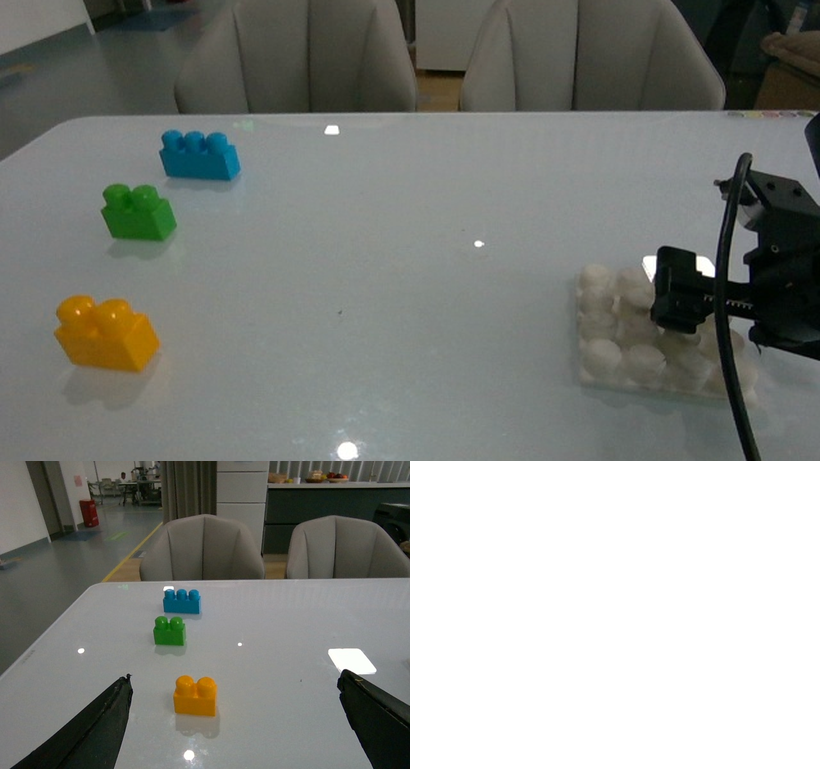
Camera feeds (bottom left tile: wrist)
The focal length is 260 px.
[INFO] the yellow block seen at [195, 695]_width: 6.3 cm.
